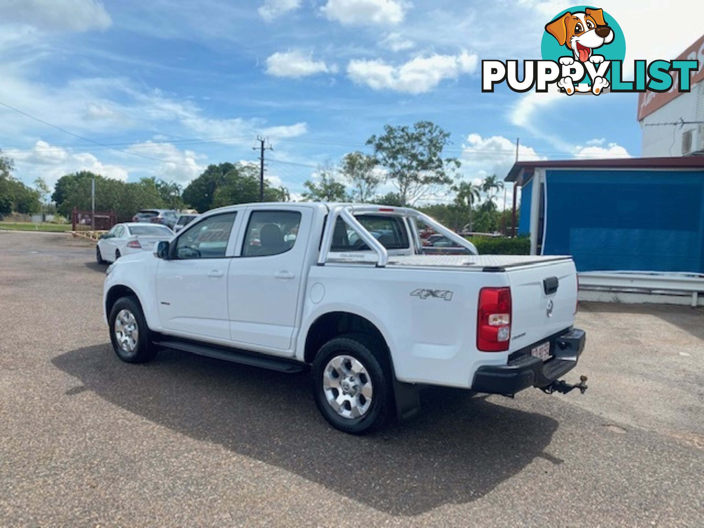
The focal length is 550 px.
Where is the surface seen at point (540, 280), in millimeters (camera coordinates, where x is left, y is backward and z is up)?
(-1398, -4074, -124)

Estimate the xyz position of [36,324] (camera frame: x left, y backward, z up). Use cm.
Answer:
(470, -820, -90)

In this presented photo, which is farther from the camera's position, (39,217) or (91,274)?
(39,217)

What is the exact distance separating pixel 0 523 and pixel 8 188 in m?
69.0

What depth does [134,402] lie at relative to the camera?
192 inches

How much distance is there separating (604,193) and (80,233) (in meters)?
31.5

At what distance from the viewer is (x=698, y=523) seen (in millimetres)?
3166

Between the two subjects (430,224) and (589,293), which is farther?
(589,293)

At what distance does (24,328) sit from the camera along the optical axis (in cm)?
788

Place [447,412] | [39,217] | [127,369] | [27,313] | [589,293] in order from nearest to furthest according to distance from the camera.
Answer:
[447,412]
[127,369]
[27,313]
[589,293]
[39,217]

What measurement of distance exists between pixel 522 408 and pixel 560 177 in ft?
27.8

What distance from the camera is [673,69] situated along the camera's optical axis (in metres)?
17.8

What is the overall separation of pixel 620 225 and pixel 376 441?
982cm

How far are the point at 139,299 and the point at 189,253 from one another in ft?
3.19

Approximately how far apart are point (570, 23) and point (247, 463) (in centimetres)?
1573

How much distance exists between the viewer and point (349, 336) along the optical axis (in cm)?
431

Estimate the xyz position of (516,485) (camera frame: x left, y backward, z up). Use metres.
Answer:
(-1.07, -3.58, -1.44)

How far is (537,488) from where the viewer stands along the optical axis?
11.6ft

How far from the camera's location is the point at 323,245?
15.1 ft

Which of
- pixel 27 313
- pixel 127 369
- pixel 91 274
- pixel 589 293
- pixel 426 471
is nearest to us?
pixel 426 471

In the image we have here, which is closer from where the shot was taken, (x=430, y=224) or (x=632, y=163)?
(x=430, y=224)

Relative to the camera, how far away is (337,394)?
4.41 metres

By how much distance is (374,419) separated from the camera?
4.14 m
